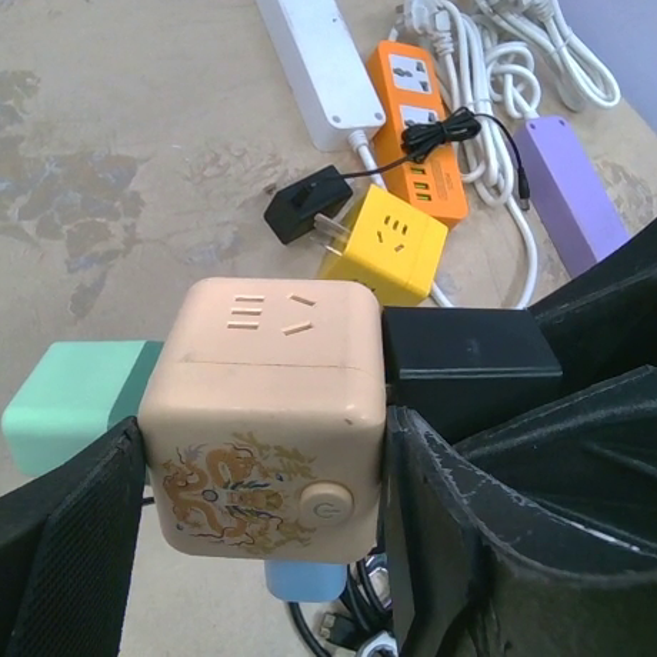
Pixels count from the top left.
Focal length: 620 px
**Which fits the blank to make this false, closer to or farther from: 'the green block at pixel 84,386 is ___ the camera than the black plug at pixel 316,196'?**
Farther from.

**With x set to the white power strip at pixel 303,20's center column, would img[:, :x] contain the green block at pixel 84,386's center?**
Yes.

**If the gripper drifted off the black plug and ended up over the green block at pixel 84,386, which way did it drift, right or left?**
Left.

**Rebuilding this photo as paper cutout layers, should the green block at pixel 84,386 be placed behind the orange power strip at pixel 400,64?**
No.

